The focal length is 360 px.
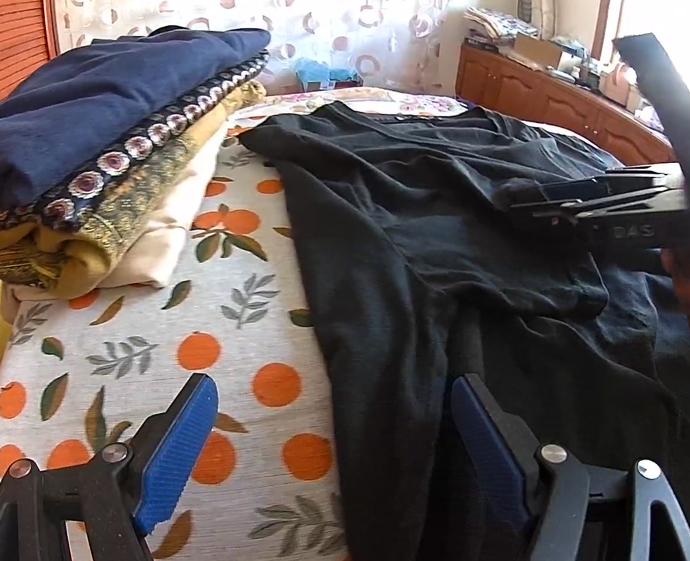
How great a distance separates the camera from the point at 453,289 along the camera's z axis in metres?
0.168

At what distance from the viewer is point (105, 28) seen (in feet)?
4.093

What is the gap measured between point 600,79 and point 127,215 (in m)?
2.122

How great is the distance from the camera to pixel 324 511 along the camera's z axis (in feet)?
0.351

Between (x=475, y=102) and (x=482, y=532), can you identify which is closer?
(x=482, y=532)

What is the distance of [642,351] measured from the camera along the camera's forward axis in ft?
0.483

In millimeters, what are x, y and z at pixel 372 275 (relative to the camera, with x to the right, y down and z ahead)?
(13, -2, 178)

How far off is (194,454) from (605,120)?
1739 mm

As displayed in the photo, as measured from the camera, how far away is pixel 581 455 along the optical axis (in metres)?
0.115

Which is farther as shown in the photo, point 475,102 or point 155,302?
point 475,102

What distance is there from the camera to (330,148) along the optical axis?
23.8 centimetres

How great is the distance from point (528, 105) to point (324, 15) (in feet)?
3.925

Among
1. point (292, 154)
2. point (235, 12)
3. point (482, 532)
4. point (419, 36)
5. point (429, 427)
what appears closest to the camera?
point (482, 532)

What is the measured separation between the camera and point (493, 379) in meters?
0.142

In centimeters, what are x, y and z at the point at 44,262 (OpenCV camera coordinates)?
(-15.9, -1.0, 14.4)

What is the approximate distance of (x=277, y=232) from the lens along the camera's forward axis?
0.216m

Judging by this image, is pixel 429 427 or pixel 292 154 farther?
pixel 292 154

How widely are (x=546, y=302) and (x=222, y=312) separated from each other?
0.161 meters

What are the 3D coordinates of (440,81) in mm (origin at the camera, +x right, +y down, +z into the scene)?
(613, -1269, 2015)

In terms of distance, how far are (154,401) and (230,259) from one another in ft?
0.295

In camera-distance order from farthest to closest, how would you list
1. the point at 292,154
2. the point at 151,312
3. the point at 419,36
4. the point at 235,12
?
1. the point at 419,36
2. the point at 235,12
3. the point at 292,154
4. the point at 151,312

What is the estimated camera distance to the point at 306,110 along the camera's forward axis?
44.84 inches

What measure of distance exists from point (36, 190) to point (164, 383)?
0.102 meters
